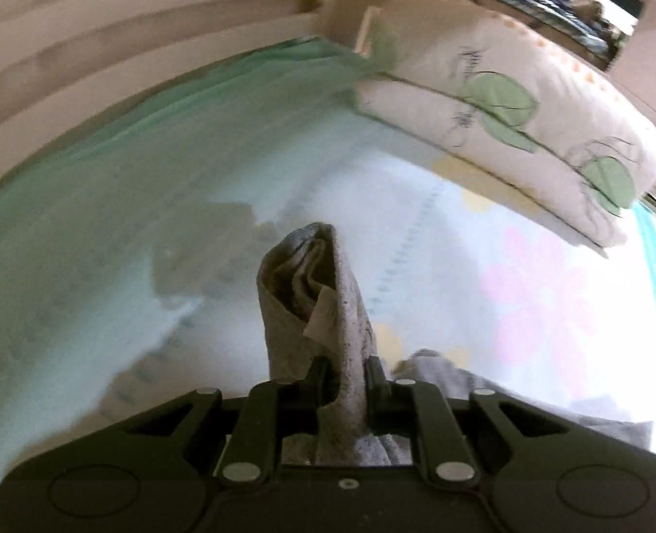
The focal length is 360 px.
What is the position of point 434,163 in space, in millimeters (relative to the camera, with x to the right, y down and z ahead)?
(206, -204, 659)

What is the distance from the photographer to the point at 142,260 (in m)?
0.402

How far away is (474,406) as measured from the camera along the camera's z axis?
0.272 ft

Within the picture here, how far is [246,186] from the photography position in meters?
0.537

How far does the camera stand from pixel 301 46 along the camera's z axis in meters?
0.866

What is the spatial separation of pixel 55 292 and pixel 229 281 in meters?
0.226

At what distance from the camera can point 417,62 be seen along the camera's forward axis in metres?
0.563

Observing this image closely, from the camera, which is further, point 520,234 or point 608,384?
point 520,234

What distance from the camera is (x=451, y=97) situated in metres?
0.575

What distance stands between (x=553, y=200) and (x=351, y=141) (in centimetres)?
42.7

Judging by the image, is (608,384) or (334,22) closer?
(608,384)

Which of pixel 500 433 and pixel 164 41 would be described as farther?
pixel 164 41

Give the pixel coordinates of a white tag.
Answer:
(320, 314)

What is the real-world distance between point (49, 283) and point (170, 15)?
488mm

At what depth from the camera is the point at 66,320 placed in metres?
0.321

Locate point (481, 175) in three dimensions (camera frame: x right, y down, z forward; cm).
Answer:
(29.7, -18.2, 63.9)

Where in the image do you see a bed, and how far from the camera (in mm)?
(443, 236), 556 mm

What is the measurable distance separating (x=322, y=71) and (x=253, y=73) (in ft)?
0.717

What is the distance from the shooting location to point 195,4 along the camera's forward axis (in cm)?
50.3
